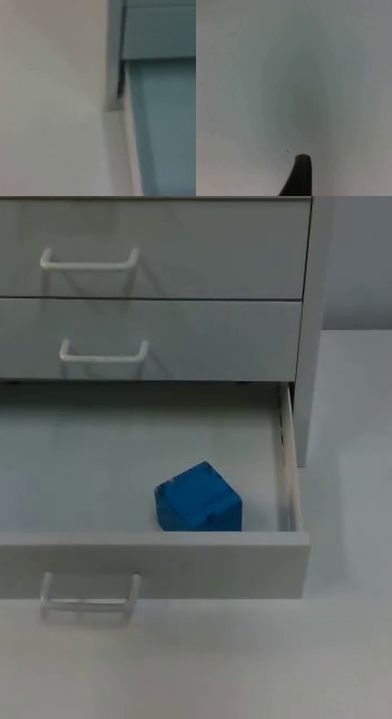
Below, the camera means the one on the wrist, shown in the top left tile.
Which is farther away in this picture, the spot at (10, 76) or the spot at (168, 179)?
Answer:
the spot at (10, 76)
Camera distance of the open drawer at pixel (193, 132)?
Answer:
about 0.485 meters
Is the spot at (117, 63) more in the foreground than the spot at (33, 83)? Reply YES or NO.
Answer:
YES
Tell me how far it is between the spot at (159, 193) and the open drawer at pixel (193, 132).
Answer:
about 0.092 meters
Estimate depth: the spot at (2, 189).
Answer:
about 0.457 meters
